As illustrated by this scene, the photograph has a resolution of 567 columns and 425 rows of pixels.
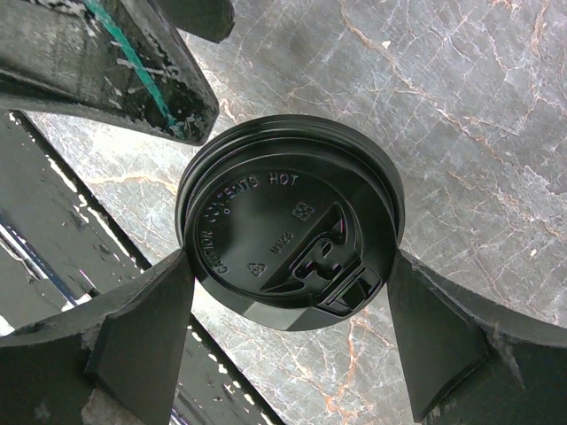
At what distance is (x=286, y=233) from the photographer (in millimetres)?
135

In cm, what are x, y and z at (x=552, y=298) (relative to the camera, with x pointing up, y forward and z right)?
(-6.0, 25.9, 18.8)

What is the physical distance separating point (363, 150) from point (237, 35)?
0.474ft

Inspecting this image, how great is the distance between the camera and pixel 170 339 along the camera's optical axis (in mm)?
115

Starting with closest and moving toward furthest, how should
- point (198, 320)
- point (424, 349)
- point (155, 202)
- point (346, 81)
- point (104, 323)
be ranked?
point (104, 323) < point (424, 349) < point (346, 81) < point (155, 202) < point (198, 320)

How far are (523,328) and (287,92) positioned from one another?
198 millimetres

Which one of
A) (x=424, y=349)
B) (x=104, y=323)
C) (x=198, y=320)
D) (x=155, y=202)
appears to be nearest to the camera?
(x=104, y=323)

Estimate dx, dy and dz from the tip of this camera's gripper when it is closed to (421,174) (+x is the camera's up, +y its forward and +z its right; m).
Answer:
(0.042, 0.095, 0.086)

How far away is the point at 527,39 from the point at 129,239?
28.7 centimetres

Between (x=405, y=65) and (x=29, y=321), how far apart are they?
0.322 meters

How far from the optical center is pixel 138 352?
0.303ft

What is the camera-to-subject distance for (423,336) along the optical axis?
10.4cm

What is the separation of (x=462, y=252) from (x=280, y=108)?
0.155 meters

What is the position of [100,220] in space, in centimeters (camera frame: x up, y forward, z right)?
(-0.6, 27.1, -12.8)

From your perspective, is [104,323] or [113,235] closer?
[104,323]

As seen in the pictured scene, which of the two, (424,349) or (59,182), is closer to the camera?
(424,349)

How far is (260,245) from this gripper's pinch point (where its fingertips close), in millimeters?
17

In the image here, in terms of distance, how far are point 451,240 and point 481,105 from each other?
0.289 ft

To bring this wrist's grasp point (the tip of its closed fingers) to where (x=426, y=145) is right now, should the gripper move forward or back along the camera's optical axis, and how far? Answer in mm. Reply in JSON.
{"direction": "forward", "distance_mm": 90}

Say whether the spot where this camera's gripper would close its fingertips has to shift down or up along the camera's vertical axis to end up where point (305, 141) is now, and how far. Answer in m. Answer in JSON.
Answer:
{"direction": "up", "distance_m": 0.041}

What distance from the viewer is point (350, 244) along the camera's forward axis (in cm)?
13.6

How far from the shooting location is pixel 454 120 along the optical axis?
234 millimetres

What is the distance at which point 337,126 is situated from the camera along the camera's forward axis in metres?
0.131

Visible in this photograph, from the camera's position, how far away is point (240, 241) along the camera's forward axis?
0.451ft

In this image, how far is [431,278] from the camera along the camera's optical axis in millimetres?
108

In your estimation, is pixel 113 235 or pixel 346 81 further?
pixel 113 235

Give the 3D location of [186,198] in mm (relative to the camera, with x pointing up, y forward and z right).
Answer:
(5, 136, -34)
